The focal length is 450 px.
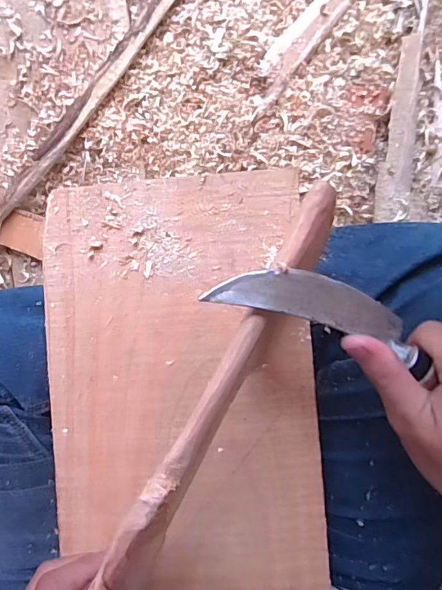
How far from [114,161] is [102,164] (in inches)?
0.56

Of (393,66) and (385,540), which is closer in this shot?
(385,540)

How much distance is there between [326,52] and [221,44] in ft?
0.355

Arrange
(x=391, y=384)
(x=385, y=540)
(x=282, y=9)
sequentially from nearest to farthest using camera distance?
(x=391, y=384), (x=385, y=540), (x=282, y=9)

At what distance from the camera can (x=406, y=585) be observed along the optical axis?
386mm

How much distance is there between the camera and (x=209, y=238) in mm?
346

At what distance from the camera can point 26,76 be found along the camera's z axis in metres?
0.485

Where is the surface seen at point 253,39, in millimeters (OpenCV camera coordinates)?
(31, -269, 486)

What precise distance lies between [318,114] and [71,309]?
13.03 inches

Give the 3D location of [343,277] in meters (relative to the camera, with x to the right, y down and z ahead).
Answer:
(0.090, -0.013, 0.353)

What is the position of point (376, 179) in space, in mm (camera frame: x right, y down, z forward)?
(160, -121, 501)

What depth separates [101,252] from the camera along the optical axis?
338mm

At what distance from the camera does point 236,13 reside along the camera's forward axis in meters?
0.482

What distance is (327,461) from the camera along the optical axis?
1.197 ft

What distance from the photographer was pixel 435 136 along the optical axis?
48.3 cm

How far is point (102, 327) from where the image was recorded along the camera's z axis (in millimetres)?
339

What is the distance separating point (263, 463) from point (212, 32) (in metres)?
0.431

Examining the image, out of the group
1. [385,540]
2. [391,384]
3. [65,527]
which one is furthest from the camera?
[385,540]

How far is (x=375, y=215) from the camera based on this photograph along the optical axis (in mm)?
501

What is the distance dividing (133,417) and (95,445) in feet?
0.121

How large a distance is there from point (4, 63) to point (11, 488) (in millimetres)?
444

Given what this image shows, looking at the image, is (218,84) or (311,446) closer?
(311,446)

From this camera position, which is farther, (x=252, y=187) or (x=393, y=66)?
(x=393, y=66)
